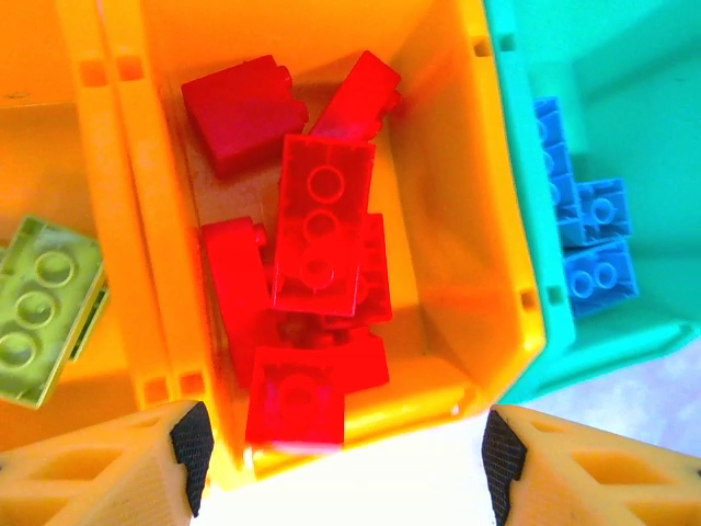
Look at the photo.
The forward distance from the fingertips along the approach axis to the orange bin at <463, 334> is 3.3in.
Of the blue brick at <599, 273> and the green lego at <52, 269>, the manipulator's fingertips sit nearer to the green lego.
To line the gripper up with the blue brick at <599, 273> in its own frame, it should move 5.3in to the right and 1.2in down.
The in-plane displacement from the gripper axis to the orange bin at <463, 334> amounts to 2.0in to the right and 1.4in down.
